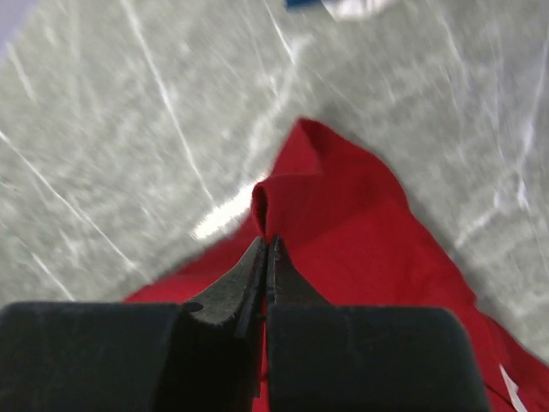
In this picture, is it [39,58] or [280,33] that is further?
[39,58]

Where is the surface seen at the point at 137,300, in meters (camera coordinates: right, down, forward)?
(-0.159, 0.107, 0.371)

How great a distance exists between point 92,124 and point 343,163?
9.80 inches

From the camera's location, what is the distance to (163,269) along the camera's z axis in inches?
13.80

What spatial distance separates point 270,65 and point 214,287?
22.0cm

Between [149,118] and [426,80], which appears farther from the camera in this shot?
[149,118]

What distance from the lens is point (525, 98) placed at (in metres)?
0.22

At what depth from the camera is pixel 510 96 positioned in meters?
0.23

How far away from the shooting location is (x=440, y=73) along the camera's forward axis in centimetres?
23.3

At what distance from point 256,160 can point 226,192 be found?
0.04 meters

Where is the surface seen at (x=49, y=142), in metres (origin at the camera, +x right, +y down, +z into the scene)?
(-0.245, -0.066, 0.352)

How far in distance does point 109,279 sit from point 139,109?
7.69 inches

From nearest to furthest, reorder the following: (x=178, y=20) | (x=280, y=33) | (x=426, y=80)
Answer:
1. (x=426, y=80)
2. (x=280, y=33)
3. (x=178, y=20)

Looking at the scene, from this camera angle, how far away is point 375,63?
9.60 inches

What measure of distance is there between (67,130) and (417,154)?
335 millimetres

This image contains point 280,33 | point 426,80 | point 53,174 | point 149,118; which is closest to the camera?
point 426,80

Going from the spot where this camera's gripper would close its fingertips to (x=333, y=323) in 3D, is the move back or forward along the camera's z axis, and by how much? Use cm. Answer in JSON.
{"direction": "back", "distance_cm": 11.7}

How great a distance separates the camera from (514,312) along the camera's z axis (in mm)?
260

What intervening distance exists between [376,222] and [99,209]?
283 millimetres

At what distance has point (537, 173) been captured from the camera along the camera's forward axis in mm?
232

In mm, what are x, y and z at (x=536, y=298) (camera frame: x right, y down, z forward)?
(193, 71, 252)

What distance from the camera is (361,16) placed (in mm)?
232

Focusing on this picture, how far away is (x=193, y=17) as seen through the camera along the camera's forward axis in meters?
0.27

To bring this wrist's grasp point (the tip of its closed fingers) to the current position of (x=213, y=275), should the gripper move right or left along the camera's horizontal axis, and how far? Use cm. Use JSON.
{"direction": "left", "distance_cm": 6.1}

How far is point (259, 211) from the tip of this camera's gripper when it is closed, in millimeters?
20

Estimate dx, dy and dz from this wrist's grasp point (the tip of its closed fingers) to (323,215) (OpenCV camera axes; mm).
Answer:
(40, -10, 130)
